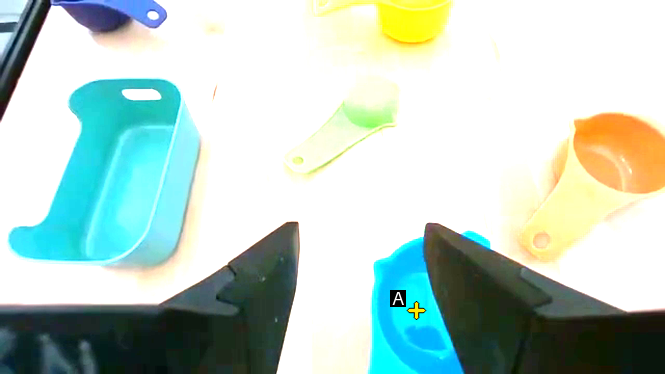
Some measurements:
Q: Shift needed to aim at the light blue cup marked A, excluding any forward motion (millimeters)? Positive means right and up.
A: [+48, -105]
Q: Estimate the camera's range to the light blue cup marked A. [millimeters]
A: 230
